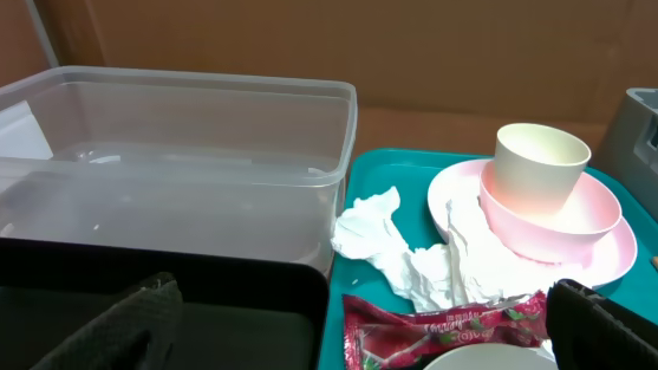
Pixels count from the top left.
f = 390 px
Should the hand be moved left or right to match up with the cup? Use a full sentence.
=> From the hand's current position, the cup is to the right.
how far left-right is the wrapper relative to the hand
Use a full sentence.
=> Centering the tool tip on the wrapper calls for a sideways translation of 4.7 centimeters right.
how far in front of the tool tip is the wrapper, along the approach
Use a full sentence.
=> In the gripper's forward direction, the gap from the tips to the wrapper measures 8.3 centimeters.
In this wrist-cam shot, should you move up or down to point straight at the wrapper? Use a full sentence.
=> To point right at the wrapper, the image-frame shift for the gripper is down.
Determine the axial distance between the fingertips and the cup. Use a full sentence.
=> Ignoring sideways offset, the cup is ahead of the fingertips along the gripper's axis by 20.0 centimeters.
